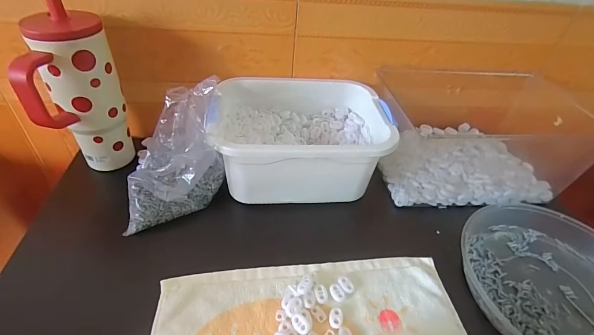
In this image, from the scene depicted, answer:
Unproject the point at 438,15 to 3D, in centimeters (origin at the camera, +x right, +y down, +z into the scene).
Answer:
(21.7, -23.3, 49.3)

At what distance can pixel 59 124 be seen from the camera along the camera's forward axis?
1.349ft

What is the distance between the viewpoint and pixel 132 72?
1.657 ft

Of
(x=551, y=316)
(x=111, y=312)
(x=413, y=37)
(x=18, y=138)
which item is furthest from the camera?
(x=18, y=138)

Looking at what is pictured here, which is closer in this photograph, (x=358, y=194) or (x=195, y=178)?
(x=195, y=178)

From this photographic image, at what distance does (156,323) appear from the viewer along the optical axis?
0.337 meters

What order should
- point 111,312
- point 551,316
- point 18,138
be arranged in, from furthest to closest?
point 18,138 → point 111,312 → point 551,316

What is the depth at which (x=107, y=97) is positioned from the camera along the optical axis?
1.439 ft

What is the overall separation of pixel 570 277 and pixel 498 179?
0.532ft

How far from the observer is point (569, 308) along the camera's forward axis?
0.389 m

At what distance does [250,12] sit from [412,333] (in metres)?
0.464

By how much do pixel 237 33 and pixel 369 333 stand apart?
0.436 meters

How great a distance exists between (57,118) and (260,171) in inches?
10.42

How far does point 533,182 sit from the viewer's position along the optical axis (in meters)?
0.521

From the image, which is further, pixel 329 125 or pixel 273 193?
pixel 329 125

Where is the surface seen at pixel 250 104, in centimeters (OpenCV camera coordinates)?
(-7.7, -10.4, 53.1)

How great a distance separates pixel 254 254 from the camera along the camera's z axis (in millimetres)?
553

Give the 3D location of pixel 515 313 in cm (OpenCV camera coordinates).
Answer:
(25.7, 17.1, 37.7)

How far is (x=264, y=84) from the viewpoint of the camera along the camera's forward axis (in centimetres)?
53.1

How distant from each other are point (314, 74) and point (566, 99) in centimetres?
40.1

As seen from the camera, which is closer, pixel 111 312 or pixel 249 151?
pixel 249 151

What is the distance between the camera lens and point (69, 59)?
0.382 m

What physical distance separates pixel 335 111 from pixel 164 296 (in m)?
0.378
